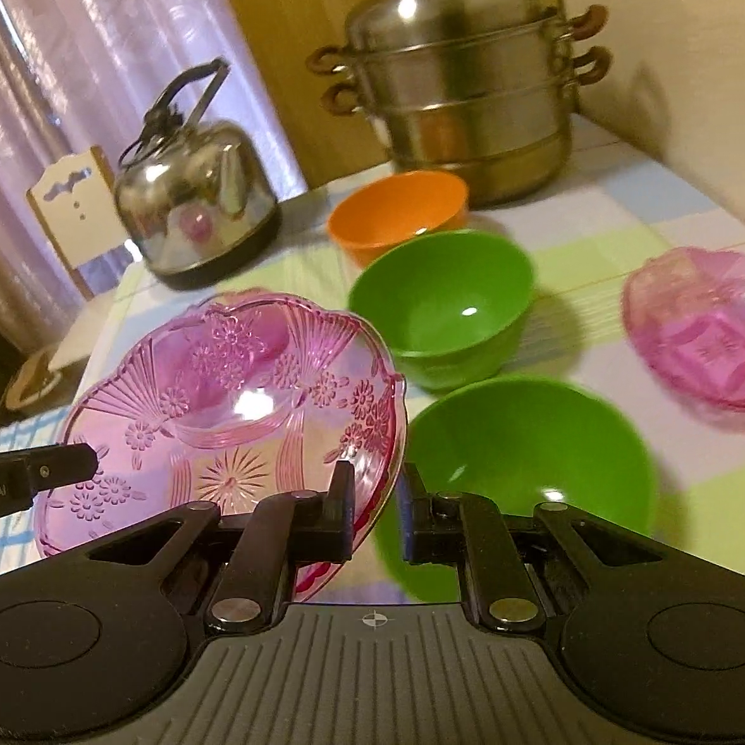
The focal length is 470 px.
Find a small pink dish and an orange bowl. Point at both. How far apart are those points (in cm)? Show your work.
Small pink dish: at (723, 328), depth ≈ 31.7 cm
Orange bowl: at (401, 214), depth ≈ 52.6 cm
Offset across the image ≈ 29.8 cm
Depth offset = 52.6 - 31.7 = 20.9 cm
Straight-line distance = √(offset across the image² + depth offset²) = √(29.8² + 20.9²) = 36.4 cm
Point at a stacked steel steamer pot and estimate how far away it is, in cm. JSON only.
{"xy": [464, 94], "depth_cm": 45.3}
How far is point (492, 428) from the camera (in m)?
0.281
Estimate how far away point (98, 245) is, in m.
1.502
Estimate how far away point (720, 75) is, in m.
0.343
